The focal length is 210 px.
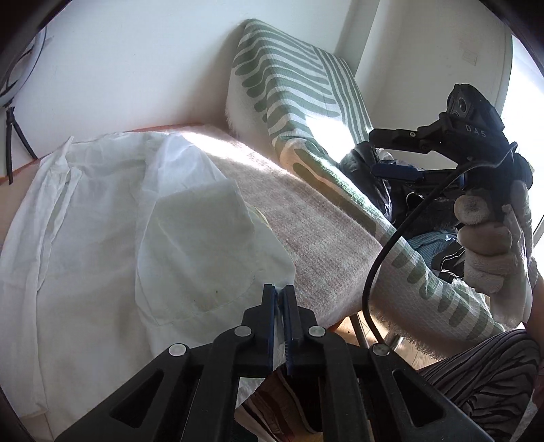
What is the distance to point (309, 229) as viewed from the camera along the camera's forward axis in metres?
0.271

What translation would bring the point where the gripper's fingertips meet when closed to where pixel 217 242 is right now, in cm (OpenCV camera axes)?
(-5.0, -2.8, 4.7)

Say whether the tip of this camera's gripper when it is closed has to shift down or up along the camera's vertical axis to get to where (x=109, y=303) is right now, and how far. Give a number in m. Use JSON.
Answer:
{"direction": "down", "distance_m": 0.019}

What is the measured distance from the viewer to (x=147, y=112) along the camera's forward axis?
457 mm

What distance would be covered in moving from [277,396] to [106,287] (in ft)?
1.454

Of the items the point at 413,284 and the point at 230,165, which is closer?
the point at 413,284

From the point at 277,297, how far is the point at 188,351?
0.064 meters

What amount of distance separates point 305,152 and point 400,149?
1.003 ft

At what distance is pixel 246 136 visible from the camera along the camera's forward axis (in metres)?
0.513

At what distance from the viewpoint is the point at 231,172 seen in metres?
0.344

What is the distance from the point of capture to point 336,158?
61.8 cm

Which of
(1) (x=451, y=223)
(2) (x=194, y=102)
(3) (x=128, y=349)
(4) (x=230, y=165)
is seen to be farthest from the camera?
(2) (x=194, y=102)

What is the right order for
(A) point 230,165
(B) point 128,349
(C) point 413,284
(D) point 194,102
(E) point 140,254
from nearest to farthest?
(B) point 128,349 < (E) point 140,254 < (C) point 413,284 < (A) point 230,165 < (D) point 194,102

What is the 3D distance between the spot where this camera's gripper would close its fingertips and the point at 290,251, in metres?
0.105

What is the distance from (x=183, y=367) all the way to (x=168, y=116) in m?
0.685

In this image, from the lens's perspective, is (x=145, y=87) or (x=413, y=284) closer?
(x=413, y=284)

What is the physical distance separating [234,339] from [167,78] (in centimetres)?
67.5

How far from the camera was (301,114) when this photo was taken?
485mm

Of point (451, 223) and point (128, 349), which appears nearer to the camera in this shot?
point (128, 349)

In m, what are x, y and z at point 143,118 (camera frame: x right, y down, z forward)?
(-0.391, -0.345, 0.461)

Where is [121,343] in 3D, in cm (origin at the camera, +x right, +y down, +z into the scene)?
(-11.0, 7.8, 10.4)

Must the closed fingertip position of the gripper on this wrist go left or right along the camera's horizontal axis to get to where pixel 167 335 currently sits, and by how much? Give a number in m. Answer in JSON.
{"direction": "left", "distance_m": 0.074}

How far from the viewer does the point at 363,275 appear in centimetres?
24.7

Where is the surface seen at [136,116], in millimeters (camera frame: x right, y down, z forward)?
(-406, -347, 439)

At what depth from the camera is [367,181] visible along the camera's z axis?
0.410 m

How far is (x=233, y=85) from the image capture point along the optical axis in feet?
1.602

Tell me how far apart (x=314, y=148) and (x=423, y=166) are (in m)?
0.916
